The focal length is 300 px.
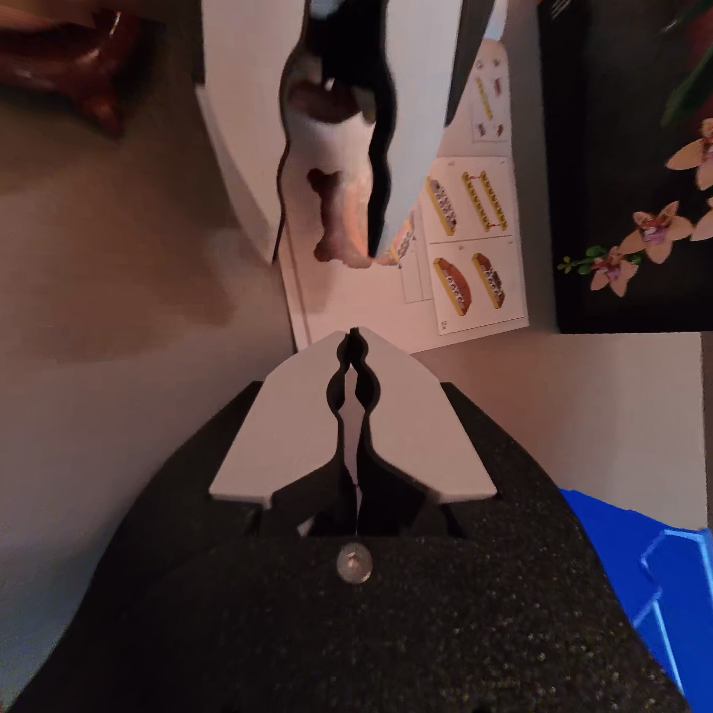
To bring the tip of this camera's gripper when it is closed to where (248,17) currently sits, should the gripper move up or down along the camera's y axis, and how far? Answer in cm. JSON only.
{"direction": "up", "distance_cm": 8.1}

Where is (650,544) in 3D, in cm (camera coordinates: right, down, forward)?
(12.2, 7.8, 12.4)

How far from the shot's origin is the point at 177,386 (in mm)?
155

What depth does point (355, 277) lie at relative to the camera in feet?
0.601

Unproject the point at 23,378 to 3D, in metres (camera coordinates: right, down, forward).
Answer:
(-0.150, 0.010, 0.135)

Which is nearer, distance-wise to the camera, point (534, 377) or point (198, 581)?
point (198, 581)

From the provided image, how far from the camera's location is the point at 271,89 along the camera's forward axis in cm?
9.0

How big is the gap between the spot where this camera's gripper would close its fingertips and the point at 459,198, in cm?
13.5

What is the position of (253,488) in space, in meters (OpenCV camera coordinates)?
(-0.022, 0.029, 0.065)

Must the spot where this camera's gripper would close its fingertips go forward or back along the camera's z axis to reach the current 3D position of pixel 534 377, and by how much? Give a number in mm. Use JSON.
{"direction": "forward", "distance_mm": 92}

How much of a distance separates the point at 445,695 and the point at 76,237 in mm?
199

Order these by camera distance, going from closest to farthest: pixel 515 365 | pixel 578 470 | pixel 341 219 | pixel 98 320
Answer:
1. pixel 98 320
2. pixel 341 219
3. pixel 515 365
4. pixel 578 470

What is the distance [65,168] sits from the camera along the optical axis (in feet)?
0.445

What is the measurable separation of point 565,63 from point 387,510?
0.991ft

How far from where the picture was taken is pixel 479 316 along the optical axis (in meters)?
0.214

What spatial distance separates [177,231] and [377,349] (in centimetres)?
12.3

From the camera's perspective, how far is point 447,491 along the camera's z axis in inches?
2.52

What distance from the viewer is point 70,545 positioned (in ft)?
0.472

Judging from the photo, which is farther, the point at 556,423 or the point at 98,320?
the point at 556,423

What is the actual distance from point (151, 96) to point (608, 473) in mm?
419

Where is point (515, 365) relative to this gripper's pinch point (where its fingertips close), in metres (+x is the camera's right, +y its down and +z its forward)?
(0.123, 0.017, 0.085)

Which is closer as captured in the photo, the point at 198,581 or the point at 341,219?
the point at 198,581

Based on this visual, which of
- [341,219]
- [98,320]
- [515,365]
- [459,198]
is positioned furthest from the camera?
[515,365]

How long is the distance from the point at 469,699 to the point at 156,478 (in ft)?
0.220

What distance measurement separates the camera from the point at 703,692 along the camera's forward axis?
164mm

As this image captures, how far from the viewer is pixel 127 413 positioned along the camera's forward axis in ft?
0.488

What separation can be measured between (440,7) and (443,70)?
1.5 centimetres
